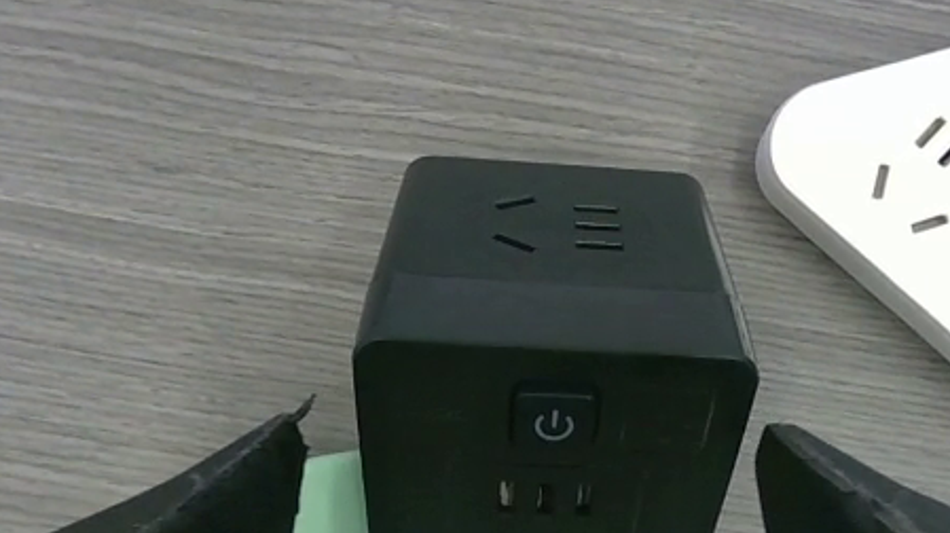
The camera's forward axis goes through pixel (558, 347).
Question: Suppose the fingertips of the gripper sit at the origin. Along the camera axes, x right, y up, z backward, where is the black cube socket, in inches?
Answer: (0.1, 0.6, 1.1)

